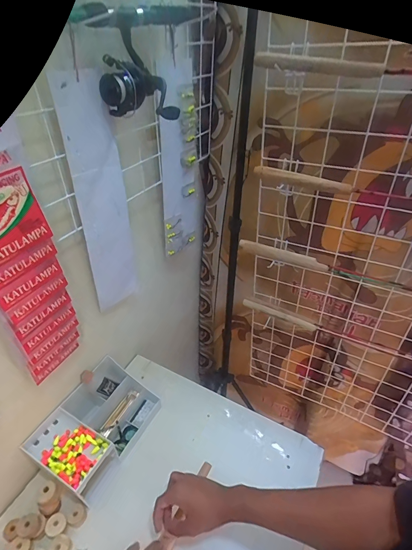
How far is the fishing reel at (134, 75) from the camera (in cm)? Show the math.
Endpoints: (121, 25), (171, 120)
Actual size ≈ 15.5 cm
Size in the image = √((171 - 121)² + (120 - 25)²) = 107 px
Focal length ≈ 310 px
Depth = focal length · actual size / size in the image = 310 · 15.5 / 107 = 44.9 cm
